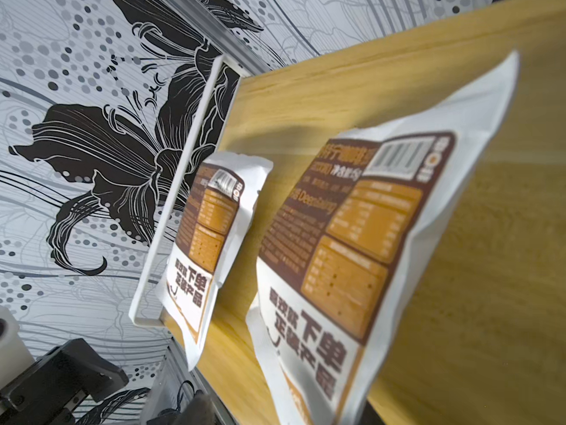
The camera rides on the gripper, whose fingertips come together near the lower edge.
the white pouch near column 355, row 230 left-right offset from the gripper axis - right 0.9 inches
Vertical end effector aim correction toward the white pouch near column 355, row 230 (wrist cam) - up
the white pouch near column 355, row 230 depth along approach from the jaw tips - 0.6 inches
